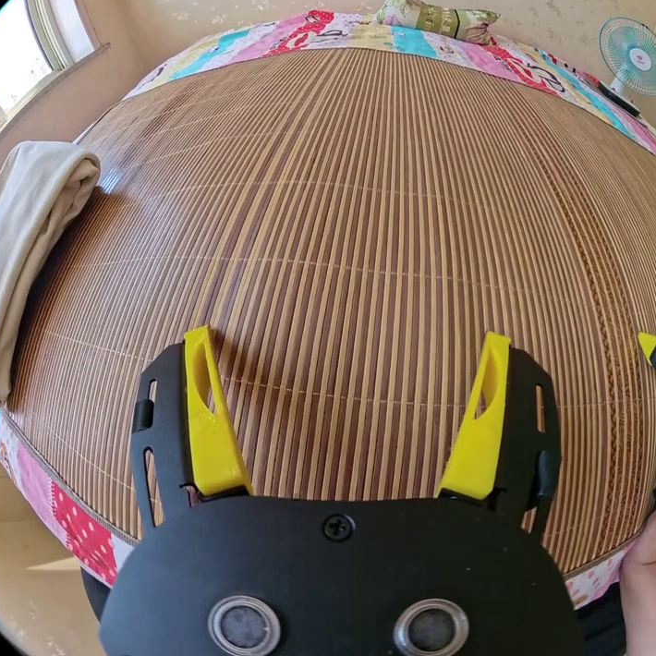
Prompt: The spot at 410,103 vs the spot at 321,285, which is nearer the lens?
A. the spot at 321,285 B. the spot at 410,103
Response: A

Prompt: Find the distance between the spot at 442,352 and the camera.
A. 8.2 inches B. 19.0 inches C. 5.4 inches D. 12.5 inches
Response: C

Prompt: What depth would a depth sensor at the camera report for the spot at 385,188?
A. 7.4 inches B. 32.9 inches C. 69.7 inches D. 15.6 inches
Response: A

Prompt: distance camera the spot at 195,280
A. 7.0 inches B. 2.3 inches C. 4.0 inches D. 12.3 inches
Response: A

Prompt: What's the as-the-crow-flies distance from the spot at 442,352 to the spot at 343,200?
A. 5.4 inches B. 13.8 inches C. 3.3 inches D. 8.6 inches
Response: A

Prompt: How far into the scene is the spot at 518,191, counting from the camera?
A. 20.8 inches B. 7.0 inches C. 12.1 inches
Response: B

Prompt: Kindly provide the distance between the spot at 321,285 and the spot at 410,103.
A. 11.4 inches B. 6.4 inches
Response: A

Prompt: What is the distance between the camera and the spot at 343,200?
A. 7.5 inches B. 4.0 inches
Response: A

